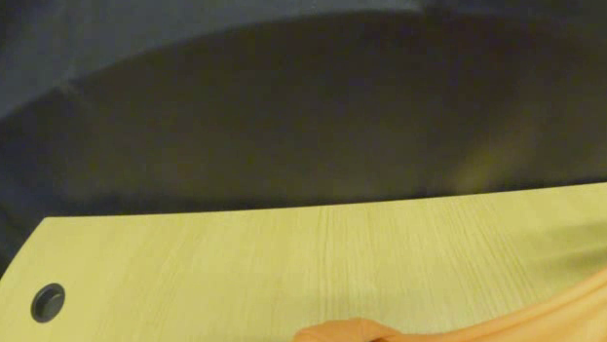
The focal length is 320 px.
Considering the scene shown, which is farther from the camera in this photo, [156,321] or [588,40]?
[156,321]

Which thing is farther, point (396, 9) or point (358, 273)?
point (358, 273)

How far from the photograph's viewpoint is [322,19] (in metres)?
0.174

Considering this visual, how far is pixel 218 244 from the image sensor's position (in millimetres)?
293

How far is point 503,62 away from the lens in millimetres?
178

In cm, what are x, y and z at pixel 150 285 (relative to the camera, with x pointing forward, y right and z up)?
(26.2, -15.5, -12.3)

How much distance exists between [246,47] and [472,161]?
201mm

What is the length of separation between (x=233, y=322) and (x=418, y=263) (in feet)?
0.557

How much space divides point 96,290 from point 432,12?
0.407 meters

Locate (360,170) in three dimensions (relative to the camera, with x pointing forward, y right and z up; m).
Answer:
(0.247, 0.045, 0.001)

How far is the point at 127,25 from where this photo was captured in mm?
174

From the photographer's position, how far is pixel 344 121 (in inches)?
8.74

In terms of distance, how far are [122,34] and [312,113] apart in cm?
16.0

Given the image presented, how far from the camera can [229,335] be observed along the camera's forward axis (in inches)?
8.39

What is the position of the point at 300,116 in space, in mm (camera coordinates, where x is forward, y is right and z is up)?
(224, -3, 45)

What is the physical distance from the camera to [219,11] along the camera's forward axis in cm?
17.0

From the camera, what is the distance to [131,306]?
0.241 m

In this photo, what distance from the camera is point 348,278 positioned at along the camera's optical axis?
0.819 feet

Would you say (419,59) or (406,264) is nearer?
(419,59)

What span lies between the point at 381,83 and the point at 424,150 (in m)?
0.071

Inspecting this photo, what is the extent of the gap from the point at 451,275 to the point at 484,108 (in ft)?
0.528
